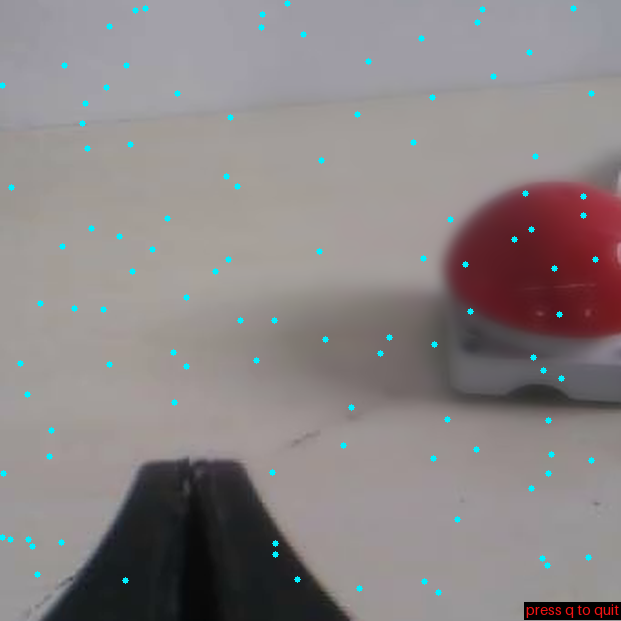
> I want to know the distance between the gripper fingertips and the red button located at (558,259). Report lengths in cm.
28.5
